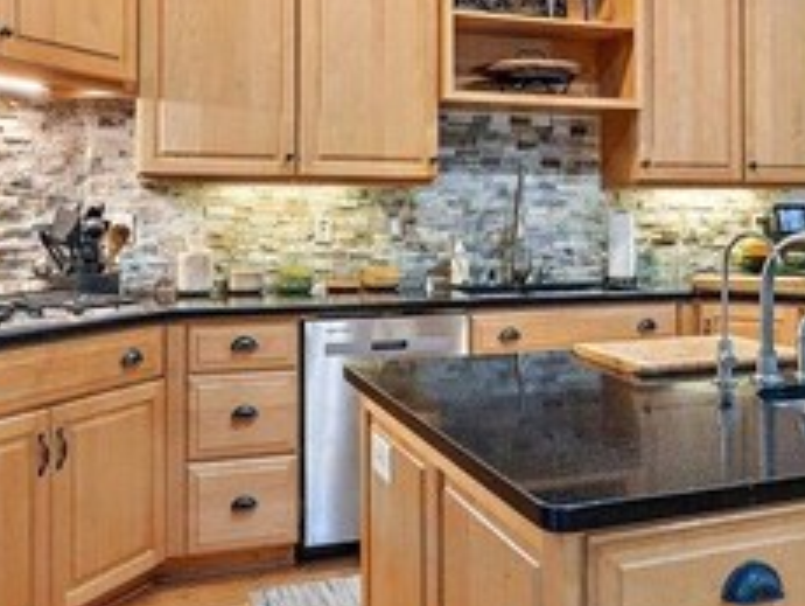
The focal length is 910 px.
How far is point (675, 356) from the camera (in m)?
1.92
